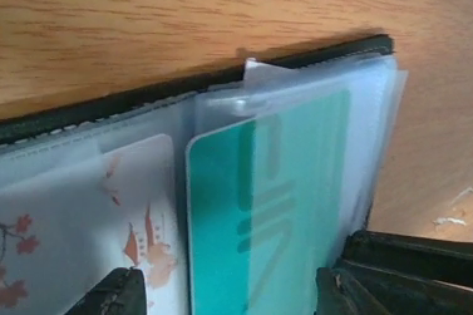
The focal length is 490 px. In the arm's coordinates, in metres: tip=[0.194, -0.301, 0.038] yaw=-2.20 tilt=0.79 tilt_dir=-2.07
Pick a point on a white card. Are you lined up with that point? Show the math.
White card: pixel (18, 259)
Going straight down, the gripper lands at: (162, 249)
Offset right in the picture: about -0.030 m
Offset up in the picture: about 0.012 m (measured parallel to the ground, though from here the point appears below the landing spot)
Picture right, in the arm's axes = (cos(yaw), sin(yaw)) = (cos(-2.20), sin(-2.20)) = (-0.589, -0.808)
Picture up, in the arm's axes = (-sin(yaw), cos(yaw)) = (0.808, -0.589)
Move = offset right * picture right + offset up * picture up = -0.030 * (-0.589, -0.808) + 0.012 * (0.808, -0.589) = (0.027, 0.017) m
Goal = tip + move = (0.194, -0.301) + (0.027, 0.017) = (0.221, -0.284) m
Length of the move = sqrt(0.027^2 + 0.017^2) = 0.032 m
Lined up (within 0.02 m)? 0.032 >= 0.02, so no
